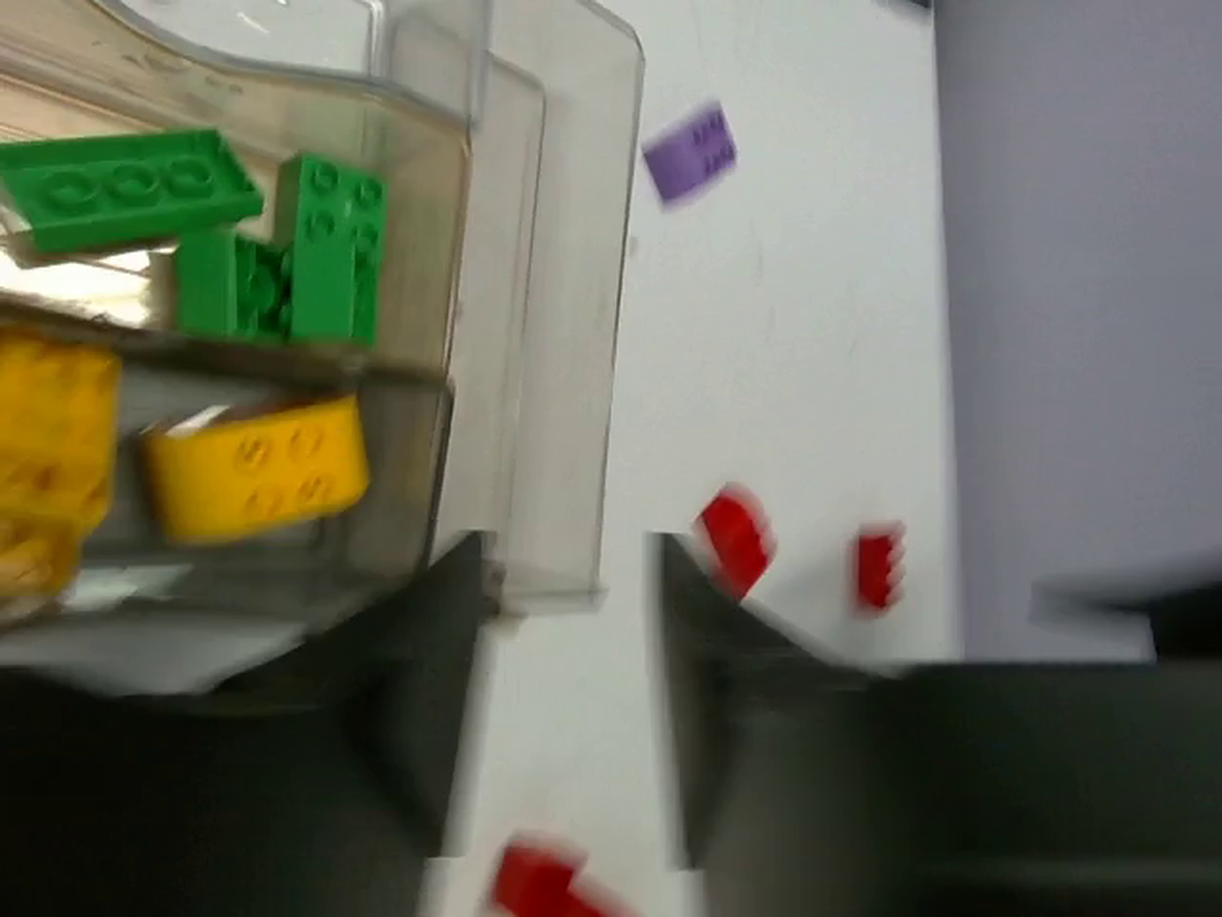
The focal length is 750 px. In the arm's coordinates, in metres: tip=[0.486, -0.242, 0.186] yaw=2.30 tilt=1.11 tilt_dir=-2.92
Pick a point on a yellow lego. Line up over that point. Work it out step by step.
Yellow lego: pixel (235, 476)
Where the gripper would land: (314, 521)
Gap right in the picture ≈ -0.023 m
Gap up in the picture ≈ 0.014 m
Picture right, in the arm's axes = (cos(yaw), sin(yaw)) = (cos(2.30), sin(2.30)) = (-0.666, 0.746)
Picture up, in the arm's axes = (-sin(yaw), cos(yaw)) = (-0.746, -0.666)
Move = gap right · picture right + gap up · picture up = -0.023 · (-0.666, 0.746) + 0.014 · (-0.746, -0.666) = (0.005, -0.026) m
Target = tip + move = (0.486, -0.242) + (0.005, -0.026) = (0.491, -0.268) m
Distance to move = √(0.005² + (-0.026)²) = 0.026 m
Lined up before moving (within 0.02 m)? 0.026 ≥ 0.02, so no
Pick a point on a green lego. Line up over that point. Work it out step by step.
Green lego: pixel (90, 191)
Where the gripper would land: (314, 521)
Gap right in the picture ≈ -0.060 m
Gap up in the picture ≈ 0.094 m
Picture right, in the arm's axes = (cos(yaw), sin(yaw)) = (cos(2.30), sin(2.30)) = (-0.666, 0.746)
Picture up, in the arm's axes = (-sin(yaw), cos(yaw)) = (-0.746, -0.666)
Move = gap right · picture right + gap up · picture up = -0.060 · (-0.666, 0.746) + 0.094 · (-0.746, -0.666) = (-0.030, -0.107) m
Target = tip + move = (0.486, -0.242) + (-0.030, -0.107) = (0.456, -0.349) m
Distance to move = √((-0.030)² + (-0.107)²) = 0.111 m
Lined up before moving (within 0.02 m)? 0.111 ≥ 0.02, so no
